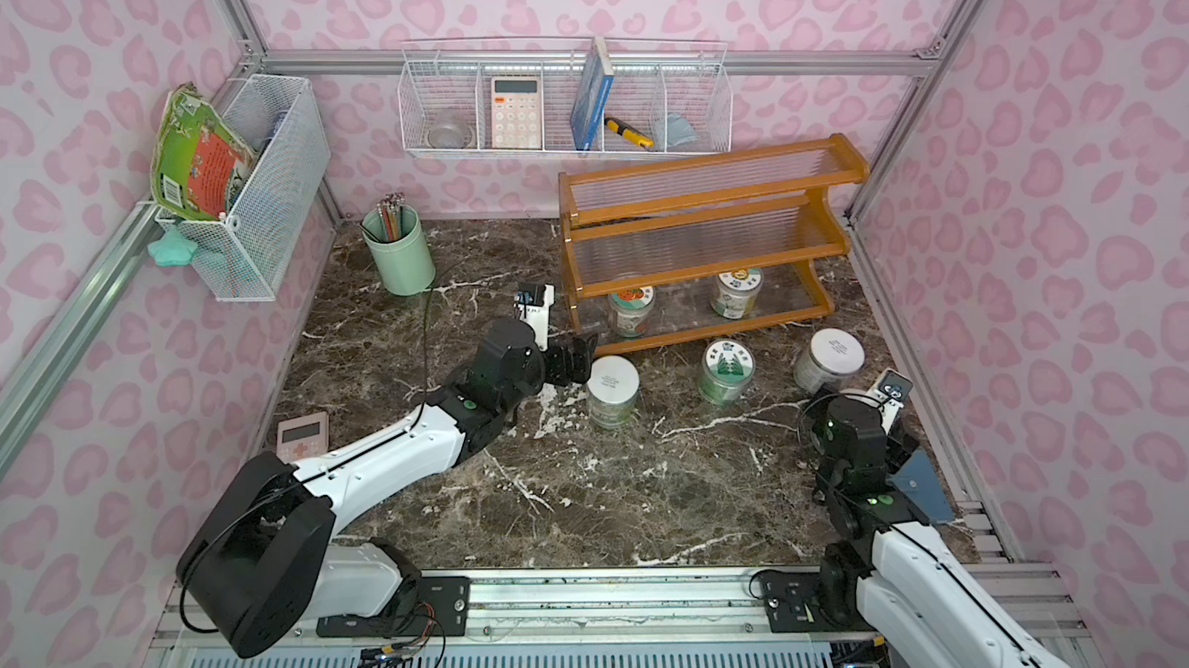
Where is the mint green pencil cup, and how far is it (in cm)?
(404, 265), 103.5 cm
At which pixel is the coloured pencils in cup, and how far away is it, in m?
(390, 211), 1.003 m
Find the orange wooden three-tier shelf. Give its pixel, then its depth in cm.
(689, 248), 113.7 cm
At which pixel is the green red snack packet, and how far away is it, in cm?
(198, 167), 74.7 cm
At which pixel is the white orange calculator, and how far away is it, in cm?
(516, 102), 95.5 cm
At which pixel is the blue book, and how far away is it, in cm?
(593, 91), 89.4 cm
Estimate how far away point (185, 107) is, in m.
0.720
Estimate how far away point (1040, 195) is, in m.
0.799
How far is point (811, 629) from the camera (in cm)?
72.4
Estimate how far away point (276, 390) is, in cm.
101.7
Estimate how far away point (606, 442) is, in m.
0.904
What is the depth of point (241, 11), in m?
0.883
